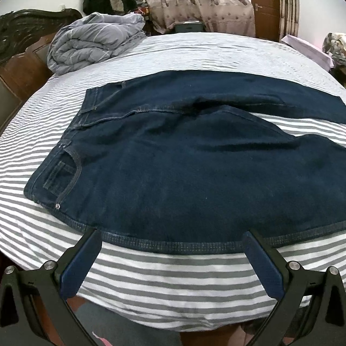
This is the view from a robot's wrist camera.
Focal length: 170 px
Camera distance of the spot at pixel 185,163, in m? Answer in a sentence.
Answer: The spot at pixel 185,163 is at a depth of 0.235 m.
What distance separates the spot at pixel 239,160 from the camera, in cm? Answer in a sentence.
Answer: The spot at pixel 239,160 lies at roughly 23.1 cm from the camera.
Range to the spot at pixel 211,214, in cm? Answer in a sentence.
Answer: In this image, the depth of the spot at pixel 211,214 is roughly 19.6 cm.
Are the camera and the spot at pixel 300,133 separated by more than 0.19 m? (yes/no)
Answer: Yes.
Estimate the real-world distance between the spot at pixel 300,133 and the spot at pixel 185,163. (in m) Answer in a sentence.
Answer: The Euclidean distance from the spot at pixel 300,133 to the spot at pixel 185,163 measures 0.246 m.
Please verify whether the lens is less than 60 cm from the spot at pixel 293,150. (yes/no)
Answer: Yes.
